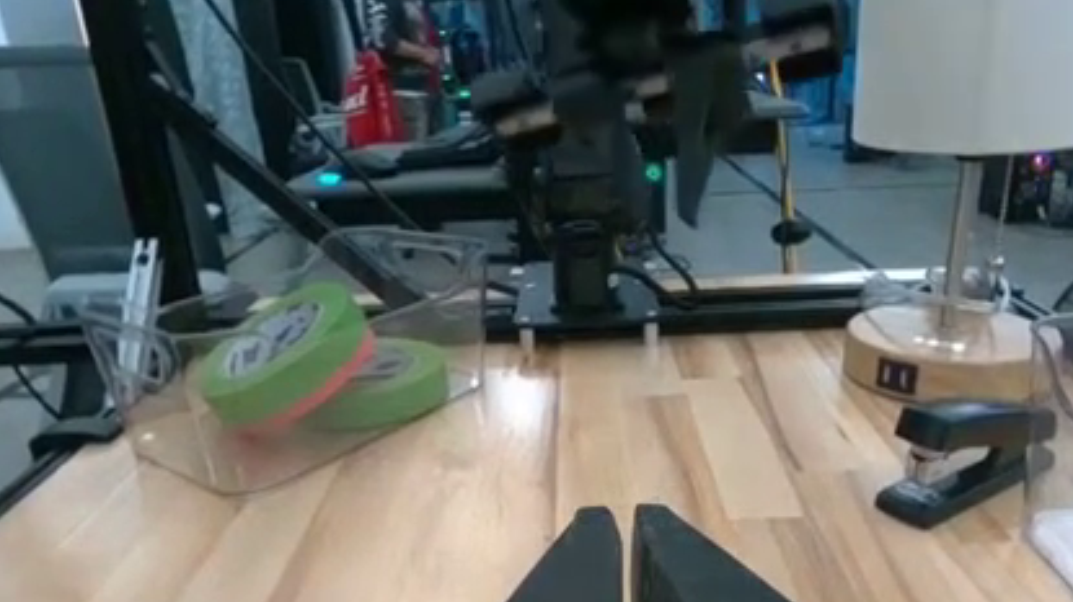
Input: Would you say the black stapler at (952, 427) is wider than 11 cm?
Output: nope
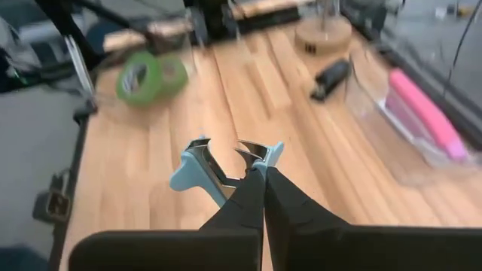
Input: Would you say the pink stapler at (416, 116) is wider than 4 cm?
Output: yep
